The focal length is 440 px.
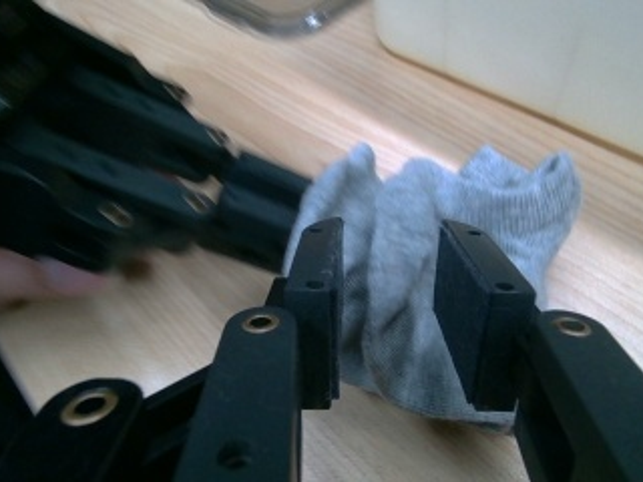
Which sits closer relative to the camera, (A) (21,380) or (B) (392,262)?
(B) (392,262)

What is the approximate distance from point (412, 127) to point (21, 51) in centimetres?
14.5

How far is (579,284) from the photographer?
0.475ft

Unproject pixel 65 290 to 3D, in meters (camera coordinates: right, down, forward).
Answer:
(-0.086, 0.017, 0.153)

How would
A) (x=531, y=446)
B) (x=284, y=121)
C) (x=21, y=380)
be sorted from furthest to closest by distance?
(x=284, y=121) > (x=21, y=380) > (x=531, y=446)

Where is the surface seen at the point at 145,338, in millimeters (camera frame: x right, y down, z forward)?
(-63, 35, 162)

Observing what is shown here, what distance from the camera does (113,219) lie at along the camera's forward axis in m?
0.125

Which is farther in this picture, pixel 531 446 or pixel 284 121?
pixel 284 121

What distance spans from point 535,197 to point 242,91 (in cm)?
17.2

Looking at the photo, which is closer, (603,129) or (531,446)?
(531,446)

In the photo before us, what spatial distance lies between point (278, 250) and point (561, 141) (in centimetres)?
13.1

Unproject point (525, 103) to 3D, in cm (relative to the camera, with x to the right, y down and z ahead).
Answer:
(9.0, -6.1, 18.6)

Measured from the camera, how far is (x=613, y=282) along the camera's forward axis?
14.3 centimetres

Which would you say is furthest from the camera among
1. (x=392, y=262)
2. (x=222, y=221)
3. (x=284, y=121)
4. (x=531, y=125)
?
(x=284, y=121)

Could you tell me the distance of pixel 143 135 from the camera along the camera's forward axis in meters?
0.161

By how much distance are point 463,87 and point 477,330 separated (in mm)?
170

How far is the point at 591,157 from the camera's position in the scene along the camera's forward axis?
0.566 feet

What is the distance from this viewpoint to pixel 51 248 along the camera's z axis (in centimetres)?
12.6

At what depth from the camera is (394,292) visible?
10.3 cm

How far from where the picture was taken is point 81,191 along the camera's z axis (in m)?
0.124

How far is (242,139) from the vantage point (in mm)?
213

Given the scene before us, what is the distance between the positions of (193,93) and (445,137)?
13.5cm

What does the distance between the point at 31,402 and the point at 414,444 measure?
130 mm
